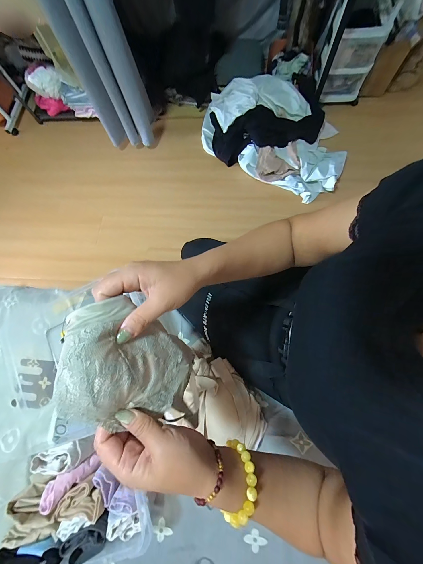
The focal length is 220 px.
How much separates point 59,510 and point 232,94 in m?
1.74

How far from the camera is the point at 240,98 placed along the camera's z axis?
1194 millimetres

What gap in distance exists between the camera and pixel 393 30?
963 mm

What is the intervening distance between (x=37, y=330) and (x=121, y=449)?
575 millimetres

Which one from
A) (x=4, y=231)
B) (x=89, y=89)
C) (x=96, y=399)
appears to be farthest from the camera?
(x=4, y=231)

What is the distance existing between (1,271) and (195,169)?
3.965 ft

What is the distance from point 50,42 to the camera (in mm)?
989

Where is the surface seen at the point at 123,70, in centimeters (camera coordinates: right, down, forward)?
(-42.0, -100.4, 105.8)

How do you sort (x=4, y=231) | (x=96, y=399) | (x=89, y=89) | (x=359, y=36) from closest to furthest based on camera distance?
(x=96, y=399) → (x=359, y=36) → (x=89, y=89) → (x=4, y=231)

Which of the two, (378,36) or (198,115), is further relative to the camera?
(198,115)

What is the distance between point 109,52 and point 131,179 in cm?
52.2

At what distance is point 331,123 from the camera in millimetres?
1214

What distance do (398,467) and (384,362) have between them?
72 millimetres

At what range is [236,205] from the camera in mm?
1233

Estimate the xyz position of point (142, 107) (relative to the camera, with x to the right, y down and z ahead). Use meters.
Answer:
(-0.384, -0.963, 1.229)

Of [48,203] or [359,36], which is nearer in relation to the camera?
[359,36]

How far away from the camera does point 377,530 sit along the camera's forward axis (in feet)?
0.54

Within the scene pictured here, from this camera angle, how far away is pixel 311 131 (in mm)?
1154

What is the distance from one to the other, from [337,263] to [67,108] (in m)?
1.88

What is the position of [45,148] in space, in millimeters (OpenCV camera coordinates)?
(-1105, -895, 1487)

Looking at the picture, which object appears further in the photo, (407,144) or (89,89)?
(407,144)

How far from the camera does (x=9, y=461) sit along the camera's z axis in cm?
55.1

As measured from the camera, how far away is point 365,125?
125.2 cm
